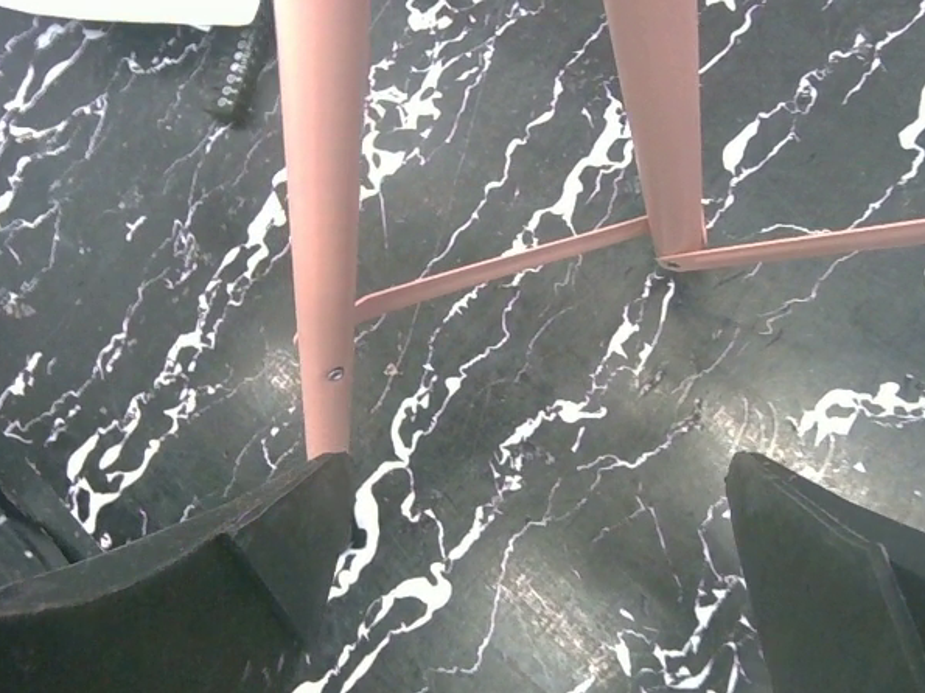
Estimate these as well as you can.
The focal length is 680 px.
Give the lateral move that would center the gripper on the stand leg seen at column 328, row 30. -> It comes to 2.9 cm to the left.
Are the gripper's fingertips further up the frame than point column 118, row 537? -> Yes.
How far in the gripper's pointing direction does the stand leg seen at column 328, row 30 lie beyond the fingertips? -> 2.0 cm or so.
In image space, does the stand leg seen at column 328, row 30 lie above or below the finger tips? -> The stand leg seen at column 328, row 30 appears above the finger tips in the image.
